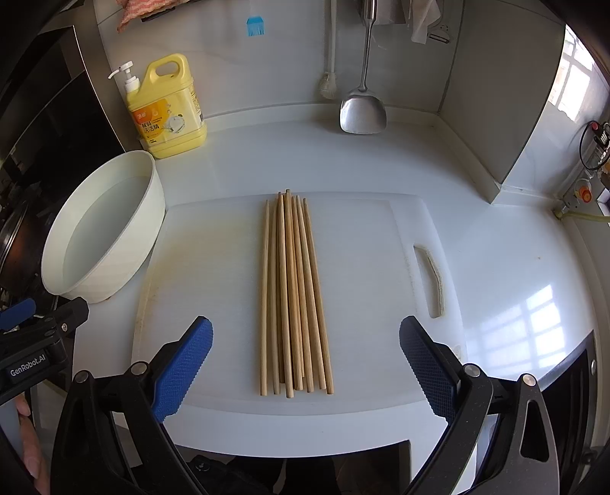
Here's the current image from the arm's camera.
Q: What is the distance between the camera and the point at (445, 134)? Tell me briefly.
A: Estimated at 0.421 meters.
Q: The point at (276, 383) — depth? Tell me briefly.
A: Roughly 0.199 meters from the viewpoint.
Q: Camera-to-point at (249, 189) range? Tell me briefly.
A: Roughly 0.340 meters.
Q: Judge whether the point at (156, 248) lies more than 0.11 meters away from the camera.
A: Yes
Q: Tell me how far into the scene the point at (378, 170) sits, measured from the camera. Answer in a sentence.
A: It's 0.358 meters away.
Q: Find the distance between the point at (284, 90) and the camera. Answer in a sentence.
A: The depth is 0.396 meters.
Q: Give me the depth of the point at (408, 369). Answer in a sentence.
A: The depth is 0.204 meters.
